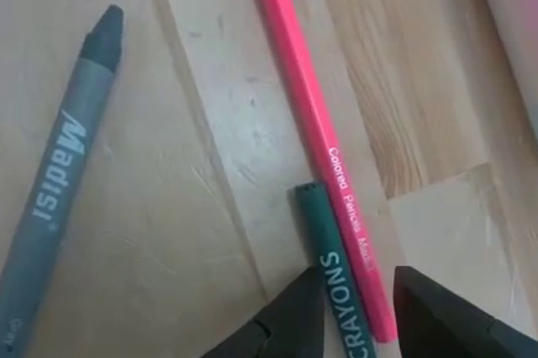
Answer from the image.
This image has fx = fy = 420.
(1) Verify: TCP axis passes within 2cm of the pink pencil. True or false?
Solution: false
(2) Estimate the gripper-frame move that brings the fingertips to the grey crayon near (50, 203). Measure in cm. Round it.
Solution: left by 7cm / up by 3cm / back by 1cm
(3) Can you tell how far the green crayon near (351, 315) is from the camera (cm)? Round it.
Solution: ~12cm
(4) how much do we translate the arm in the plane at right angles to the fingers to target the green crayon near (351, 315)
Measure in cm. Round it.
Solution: left by 0cm / down by 1cm
